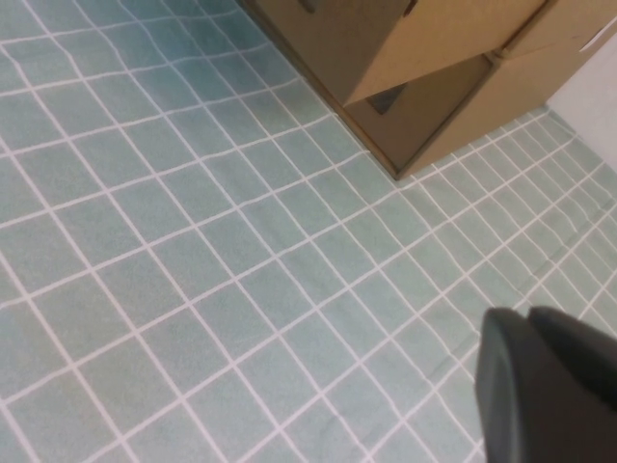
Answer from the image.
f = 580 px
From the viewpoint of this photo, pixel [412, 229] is 498 mm away.
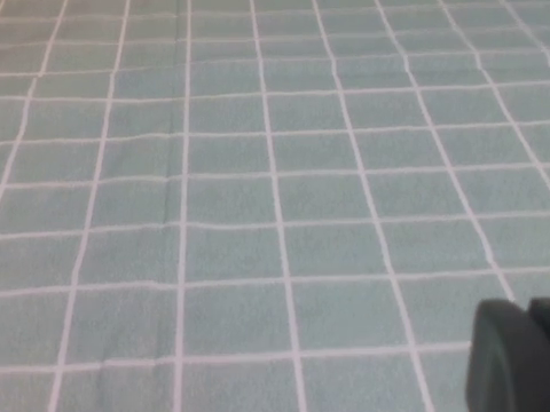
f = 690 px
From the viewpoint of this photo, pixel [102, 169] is 360 mm away.
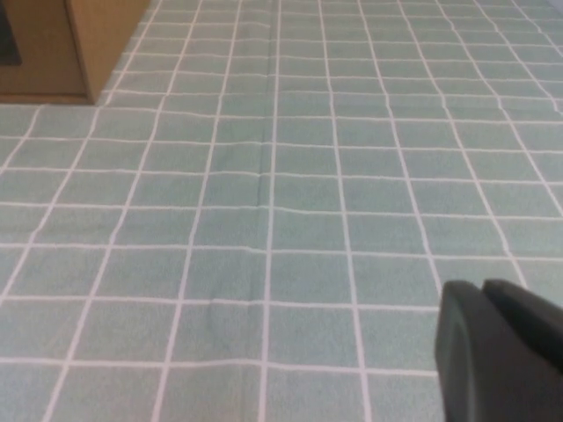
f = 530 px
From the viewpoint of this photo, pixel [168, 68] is 489 mm away.
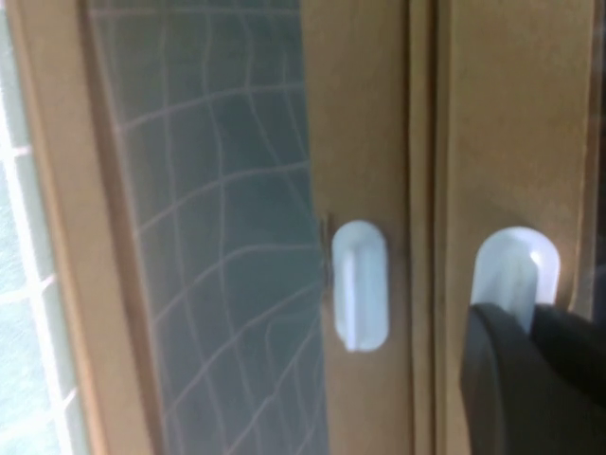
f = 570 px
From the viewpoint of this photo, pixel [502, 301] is 119 mm away.
